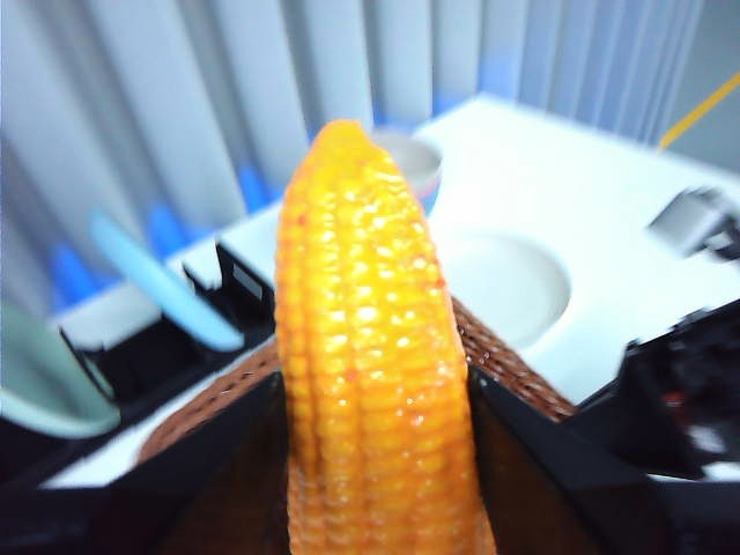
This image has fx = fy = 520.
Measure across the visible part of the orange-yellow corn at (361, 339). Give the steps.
True span ≈ 4.2 cm
Endpoints: (278, 345), (459, 334)
Span in the image = √((459 - 278)² + (345 - 334)²) = 181 px
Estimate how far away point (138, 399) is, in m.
0.552
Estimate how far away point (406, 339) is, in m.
0.111
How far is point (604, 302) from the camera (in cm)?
63.6
